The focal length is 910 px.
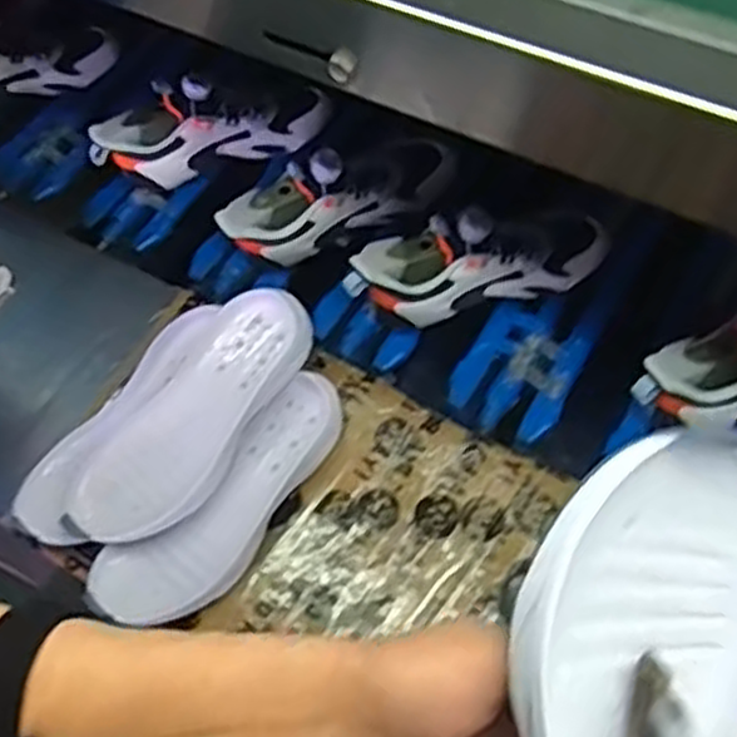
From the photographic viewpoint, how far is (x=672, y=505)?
319 millimetres

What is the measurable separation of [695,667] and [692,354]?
0.38 meters

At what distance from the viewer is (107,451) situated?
2.349ft

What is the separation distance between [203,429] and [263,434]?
0.154 ft

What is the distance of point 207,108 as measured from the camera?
84.5cm

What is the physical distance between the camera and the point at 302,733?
0.35m

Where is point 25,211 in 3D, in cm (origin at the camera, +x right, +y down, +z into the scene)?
(-35.6, -16.6, 95.2)

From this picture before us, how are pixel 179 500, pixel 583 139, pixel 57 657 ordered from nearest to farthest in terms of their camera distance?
pixel 57 657, pixel 179 500, pixel 583 139

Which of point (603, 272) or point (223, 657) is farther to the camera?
point (603, 272)

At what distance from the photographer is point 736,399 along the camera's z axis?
26.54 inches

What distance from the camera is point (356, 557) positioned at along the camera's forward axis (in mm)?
689

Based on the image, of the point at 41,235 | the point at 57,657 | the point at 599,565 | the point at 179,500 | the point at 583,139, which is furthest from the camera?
the point at 41,235

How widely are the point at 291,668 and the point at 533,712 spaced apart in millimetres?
91

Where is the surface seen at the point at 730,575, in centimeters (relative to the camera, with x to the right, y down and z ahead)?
(12.9, 7.3, 33.0)

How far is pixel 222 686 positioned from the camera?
1.152ft

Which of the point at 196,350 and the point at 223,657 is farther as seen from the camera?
the point at 196,350

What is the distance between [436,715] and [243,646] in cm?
7.6

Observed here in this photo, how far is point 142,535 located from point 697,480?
47.6cm

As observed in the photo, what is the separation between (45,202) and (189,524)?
429mm

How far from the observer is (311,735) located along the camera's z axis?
1.138 ft

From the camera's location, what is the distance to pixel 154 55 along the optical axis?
991 millimetres

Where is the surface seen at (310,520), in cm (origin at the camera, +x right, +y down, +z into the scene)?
(-4.3, 11.2, 70.7)
